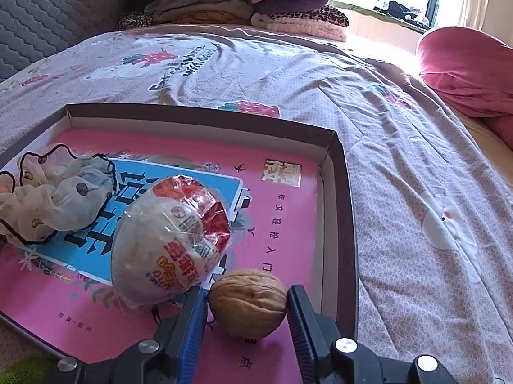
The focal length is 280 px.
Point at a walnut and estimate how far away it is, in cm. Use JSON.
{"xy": [249, 301], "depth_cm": 10.8}
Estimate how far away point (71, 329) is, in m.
0.117
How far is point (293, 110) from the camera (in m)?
0.319
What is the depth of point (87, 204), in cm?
15.0
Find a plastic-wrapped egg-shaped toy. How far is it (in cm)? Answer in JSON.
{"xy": [171, 239], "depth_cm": 11.0}
